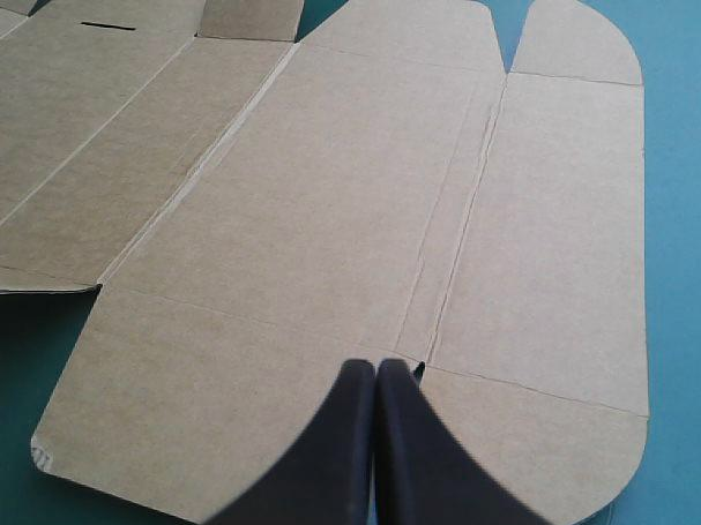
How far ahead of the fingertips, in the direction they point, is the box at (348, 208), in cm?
about 23.6cm
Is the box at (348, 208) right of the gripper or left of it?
left
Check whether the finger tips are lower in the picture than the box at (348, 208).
yes
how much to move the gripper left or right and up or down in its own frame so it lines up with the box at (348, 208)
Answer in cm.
1.4cm left and 2.7cm down
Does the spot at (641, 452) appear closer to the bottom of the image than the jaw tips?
yes
